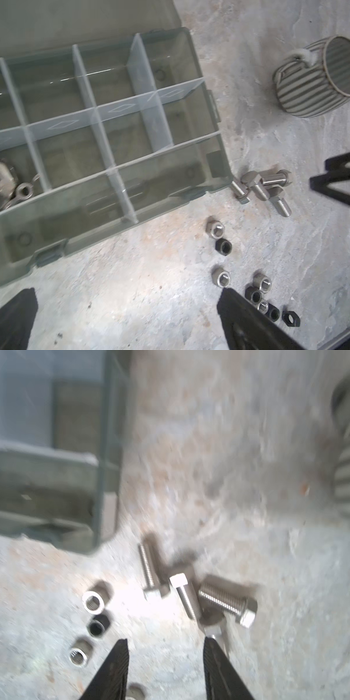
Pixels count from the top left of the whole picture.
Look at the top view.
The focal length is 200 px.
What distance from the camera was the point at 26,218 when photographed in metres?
0.198

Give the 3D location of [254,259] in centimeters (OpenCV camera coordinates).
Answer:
(12.5, 13.1, 35.7)

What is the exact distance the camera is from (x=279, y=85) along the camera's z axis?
0.380 metres

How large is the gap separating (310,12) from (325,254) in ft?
1.425

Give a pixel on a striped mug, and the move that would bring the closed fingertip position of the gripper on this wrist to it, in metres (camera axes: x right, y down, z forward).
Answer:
(321, 76), offset (0.216, -0.181, 0.245)

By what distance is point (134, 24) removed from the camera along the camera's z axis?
0.935 feet

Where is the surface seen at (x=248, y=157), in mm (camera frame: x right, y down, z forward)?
(117, -26, 369)

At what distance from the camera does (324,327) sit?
421mm

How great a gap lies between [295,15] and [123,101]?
41.4cm

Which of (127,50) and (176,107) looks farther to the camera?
(176,107)

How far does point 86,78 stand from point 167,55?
154mm

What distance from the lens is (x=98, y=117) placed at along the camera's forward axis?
195 millimetres

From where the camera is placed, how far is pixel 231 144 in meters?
0.354

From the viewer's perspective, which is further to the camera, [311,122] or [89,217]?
[311,122]

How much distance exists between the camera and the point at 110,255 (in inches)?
9.57

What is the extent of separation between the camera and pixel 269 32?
413 mm

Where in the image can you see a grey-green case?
(69,242)

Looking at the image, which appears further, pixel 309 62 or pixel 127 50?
pixel 309 62

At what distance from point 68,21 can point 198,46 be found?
19.8 cm
